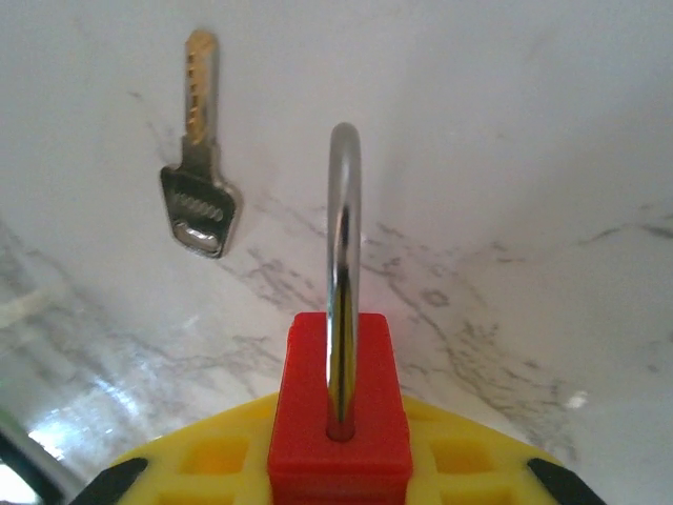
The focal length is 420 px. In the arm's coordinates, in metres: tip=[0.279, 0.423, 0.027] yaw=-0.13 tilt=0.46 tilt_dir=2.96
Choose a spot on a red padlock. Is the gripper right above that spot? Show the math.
Red padlock: pixel (337, 410)
Going straight down, the gripper lands at: (363, 379)
Offset right in the picture ≈ 0.011 m (measured parallel to the ground, though from here the point appears left of the landing spot)
Offset up in the picture ≈ 0.025 m (measured parallel to the ground, though from here the point appears below the landing spot)
Picture right, in the arm's axes = (cos(yaw), sin(yaw)) = (cos(-0.13), sin(-0.13)) = (0.992, -0.130)
Picture up, in the arm's axes = (-sin(yaw), cos(yaw)) = (0.130, 0.992)
Move = offset right × picture right + offset up × picture up = 0.011 × (0.992, -0.130) + 0.025 × (0.130, 0.992) = (0.014, 0.023) m
Target = tip + move = (0.279, 0.423) + (0.014, 0.023) = (0.293, 0.446) m
Length of the move = √(0.014² + 0.023²) = 0.027 m
Lined up (within 0.02 m)? 0.027 ≥ 0.02, so no
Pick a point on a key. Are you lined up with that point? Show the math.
Key: pixel (198, 168)
Going straight down, the gripper lands at: (363, 379)
Offset right in the picture ≈ -0.042 m
Offset up in the picture ≈ 0.050 m
Picture right, in the arm's axes = (cos(yaw), sin(yaw)) = (cos(-0.13), sin(-0.13)) = (0.992, -0.130)
Picture up, in the arm's axes = (-sin(yaw), cos(yaw)) = (0.130, 0.992)
Move = offset right × picture right + offset up × picture up = -0.042 × (0.992, -0.130) + 0.050 × (0.130, 0.992) = (-0.035, 0.055) m
Target = tip + move = (0.279, 0.423) + (-0.035, 0.055) = (0.244, 0.478) m
Length of the move = √((-0.035)² + 0.055²) = 0.065 m
Lined up (within 0.02 m)? 0.065 ≥ 0.02, so no
